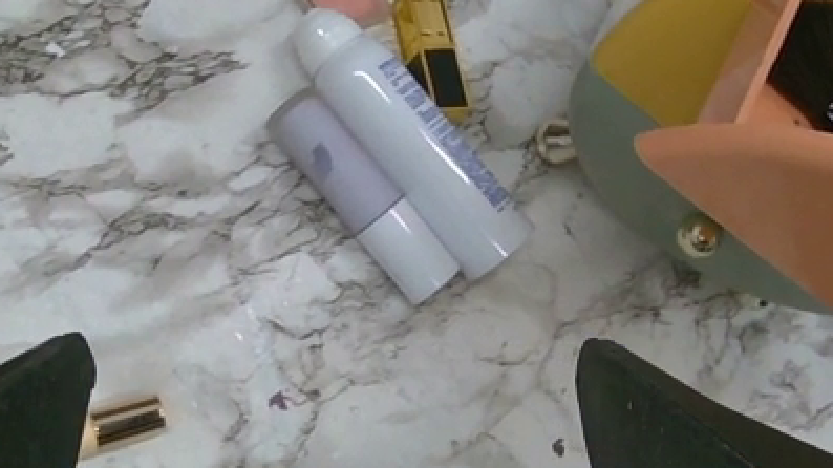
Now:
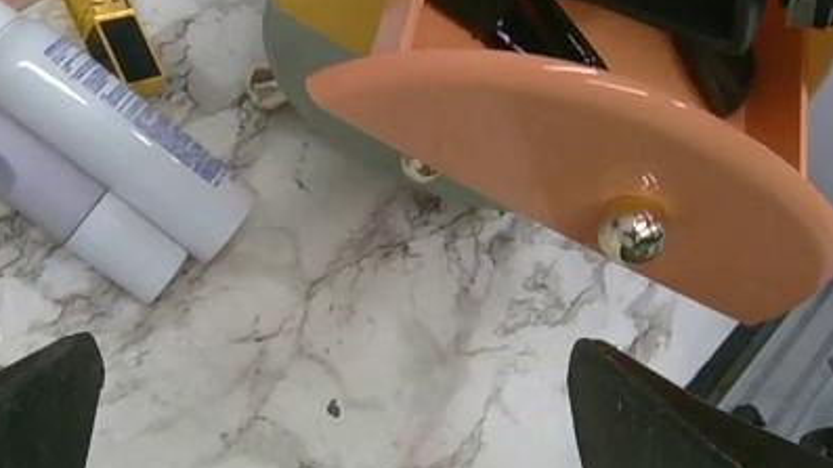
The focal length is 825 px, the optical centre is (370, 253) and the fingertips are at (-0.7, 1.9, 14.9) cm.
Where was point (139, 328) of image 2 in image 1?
[401, 325]
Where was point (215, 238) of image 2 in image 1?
[486, 260]
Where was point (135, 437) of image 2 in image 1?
[378, 421]
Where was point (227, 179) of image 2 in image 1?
[510, 208]
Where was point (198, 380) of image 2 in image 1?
[441, 386]
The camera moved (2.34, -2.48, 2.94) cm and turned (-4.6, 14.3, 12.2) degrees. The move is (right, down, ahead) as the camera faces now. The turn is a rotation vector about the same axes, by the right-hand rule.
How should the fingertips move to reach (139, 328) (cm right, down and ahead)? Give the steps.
Match in image 1: (401, 325)
Lens distortion: small
Without the rotation = (401, 325) rotated by (4.6, -14.3, -12.2) degrees = (202, 273)
Disparity in x = 202 - 139 = 63 px
Pixels from centre = 202 - 370 = -168 px
Depth = (focal length * move right - pixels from centre * move ahead) / disparity = (825 * 2.34 - (-168) * 2.94) / 63 = (1930.5 - (-493.92)) / 63 = 2424.42 / 63 = 38.5 cm
Right of the camera = (x - centre x) * depth / focal length = (139 - 370) * 38.5 / 825 = -10.8 cm
Down from the camera = (y - centre y) * depth / focal length = (328 - 253) * 38.5 / 825 = 3.5 cm
From the fingertips = (right, down, depth) - fingertips = (-10.8, 3.5, 38.5) - (-0.7, 1.9, 14.9) = (-10.1, 1.6, 23.6) cm
Would closing now pinch that exact spot? no
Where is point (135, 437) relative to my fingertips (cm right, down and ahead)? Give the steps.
Match in image 1: (378, 421)
Lens distortion: small
Without the rotation = (378, 421) rotated by (4.6, -14.3, -12.2) degrees = (200, 373)
Disparity in x = 200 - 135 = 65 px
Pixels from centre = 200 - 370 = -170 px
Depth = (focal length * move right - pixels from centre * move ahead) / disparity = (825 * 2.34 - (-170) * 2.94) / 65 = (1930.5 - (-499.8)) / 65 = 2430.3 / 65 = 37.4 cm
Right of the camera = (x - centre x) * depth / focal length = (135 - 370) * 37.4 / 825 = -10.7 cm
Down from the camera = (y - centre y) * depth / focal length = (437 - 253) * 37.4 / 825 = 8.3 cm
From the fingertips = (right, down, depth) - fingertips = (-10.7, 8.3, 37.4) - (-0.7, 1.9, 14.9) = (-10.0, 6.4, 22.5) cm
Would closing now pinch that exact spot? no
